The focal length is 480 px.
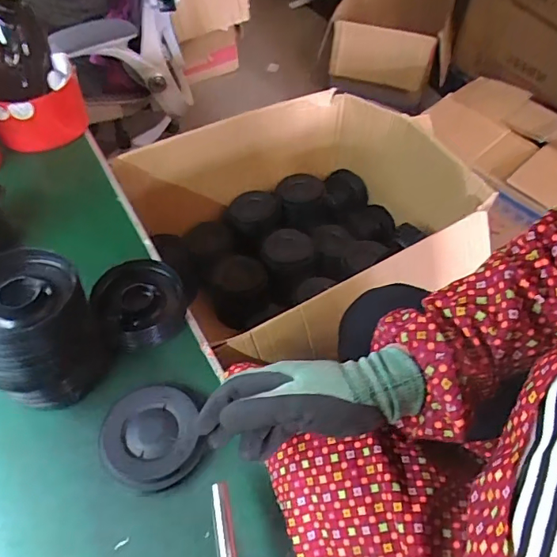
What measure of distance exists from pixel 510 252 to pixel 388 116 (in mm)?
737

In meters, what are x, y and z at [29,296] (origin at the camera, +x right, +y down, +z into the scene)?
(-0.270, 0.019, 0.519)

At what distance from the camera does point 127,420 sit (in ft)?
1.832

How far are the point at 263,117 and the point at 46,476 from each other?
80.7 cm

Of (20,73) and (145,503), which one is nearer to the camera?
(145,503)

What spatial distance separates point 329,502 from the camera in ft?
1.462

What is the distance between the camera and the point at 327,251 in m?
1.122

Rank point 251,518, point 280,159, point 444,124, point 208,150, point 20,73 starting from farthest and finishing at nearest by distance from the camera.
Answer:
point 444,124 > point 280,159 > point 208,150 > point 20,73 > point 251,518

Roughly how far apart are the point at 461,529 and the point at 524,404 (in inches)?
5.91

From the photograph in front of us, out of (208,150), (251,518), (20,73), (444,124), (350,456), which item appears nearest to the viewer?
(350,456)

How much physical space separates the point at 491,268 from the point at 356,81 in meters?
1.893

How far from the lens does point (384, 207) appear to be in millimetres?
1234

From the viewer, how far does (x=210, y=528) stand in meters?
0.508

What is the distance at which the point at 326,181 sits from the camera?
1.234 m

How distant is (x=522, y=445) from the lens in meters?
0.310

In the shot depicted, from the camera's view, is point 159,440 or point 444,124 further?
point 444,124

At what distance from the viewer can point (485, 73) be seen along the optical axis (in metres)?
1.783

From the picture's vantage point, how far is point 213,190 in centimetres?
115.9

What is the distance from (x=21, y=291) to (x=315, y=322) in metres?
0.416

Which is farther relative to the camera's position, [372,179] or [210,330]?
[372,179]

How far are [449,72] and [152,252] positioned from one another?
2018 millimetres

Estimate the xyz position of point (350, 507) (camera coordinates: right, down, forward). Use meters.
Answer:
(0.065, 0.208, 0.435)

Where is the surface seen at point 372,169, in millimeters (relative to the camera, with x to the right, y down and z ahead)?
(237, -275, 1210)
